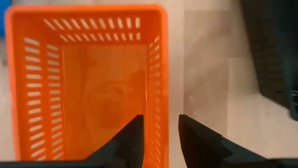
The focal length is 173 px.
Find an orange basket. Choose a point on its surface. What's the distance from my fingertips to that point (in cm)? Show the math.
Where the fingertips would meet: at (162, 125), depth ≈ 10.9 cm
Orange basket: at (82, 80), depth ≈ 17.6 cm
Forward = object depth - fingertip depth = 17.6 - 10.9 = 6.7 cm
Right of the fingertips ≈ -7.4 cm
Down from the fingertips ≈ -3.5 cm
Distance = √(forward² + right² + down²) = √(6.7² + (-7.4)² + (-3.5)²) = 10.6 cm
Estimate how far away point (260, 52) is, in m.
0.163
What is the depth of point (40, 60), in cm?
14.0
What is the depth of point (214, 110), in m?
0.186
